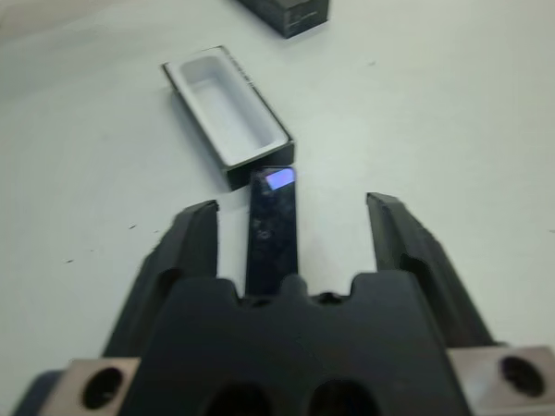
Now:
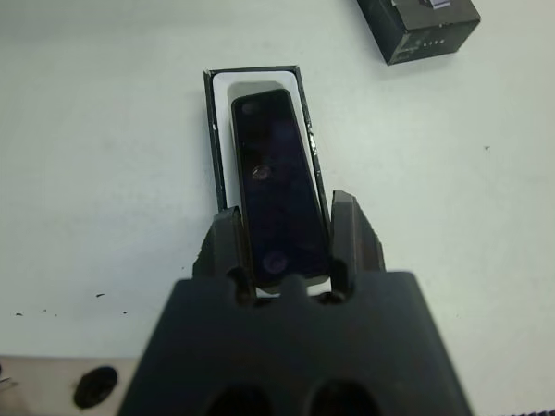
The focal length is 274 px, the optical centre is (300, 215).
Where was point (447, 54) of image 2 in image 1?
[323, 23]
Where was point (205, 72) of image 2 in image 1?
[160, 65]
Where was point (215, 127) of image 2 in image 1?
[180, 94]
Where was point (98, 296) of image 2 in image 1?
[129, 226]
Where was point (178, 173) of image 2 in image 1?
[162, 137]
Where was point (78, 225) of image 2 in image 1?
[98, 188]
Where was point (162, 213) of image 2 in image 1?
[159, 163]
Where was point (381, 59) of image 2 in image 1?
[280, 37]
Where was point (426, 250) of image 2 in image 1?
[357, 131]
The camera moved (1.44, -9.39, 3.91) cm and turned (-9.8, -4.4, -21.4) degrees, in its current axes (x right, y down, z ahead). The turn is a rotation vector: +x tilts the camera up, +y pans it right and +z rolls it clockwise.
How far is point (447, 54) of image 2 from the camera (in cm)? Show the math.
Same point in image 1: (323, 23)
Lens distortion: small
Corrected for the turn = (323, 23) rotated by (9.8, 4.4, 21.4) degrees = (439, -30)
Parallax in y = -30 − 54 = -84 px
Pixels from centre = -30 − 215 = -245 px
Depth = (focal length × move down − pixels from centre × move ahead) ÷ parallax = (274 × (-9.39) − (-245) × 3.91) ÷ (-84) = (-2572.86 − (-957.95)) ÷ (-84) = -1614.91 ÷ (-84) = 19.2 cm
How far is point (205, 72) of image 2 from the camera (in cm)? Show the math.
Same point in image 1: (160, 65)
Lens distortion: small
Corrected for the turn = (160, 65) rotated by (9.8, 4.4, 21.4) degrees = (248, -40)
Parallax in y = -40 − 72 = -112 px
Pixels from centre = -40 − 215 = -255 px
Depth = (focal length × move down − pixels from centre × move ahead) ÷ parallax = (274 × (-9.39) − (-255) × 3.91) ÷ (-112) = (-2572.86 − (-997.05)) ÷ (-112) = -1575.81 ÷ (-112) = 14.1 cm
